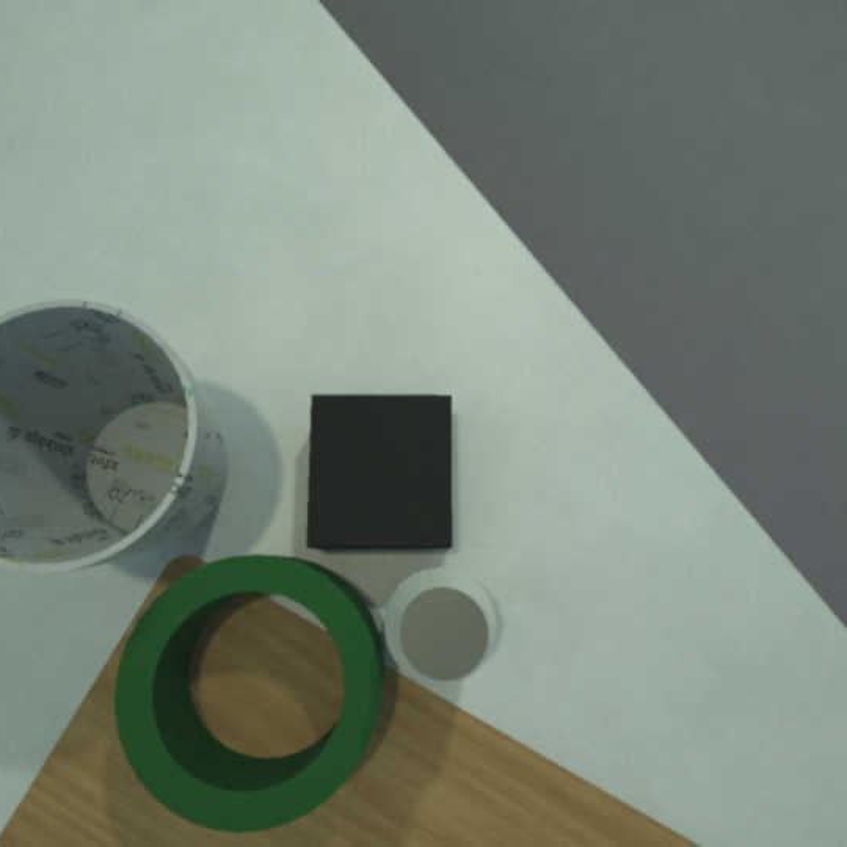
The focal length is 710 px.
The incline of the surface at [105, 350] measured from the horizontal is 83 degrees.
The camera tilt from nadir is 11 degrees.
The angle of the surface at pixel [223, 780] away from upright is 0 degrees.
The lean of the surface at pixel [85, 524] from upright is 11 degrees.
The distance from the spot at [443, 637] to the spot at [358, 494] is 9 cm.
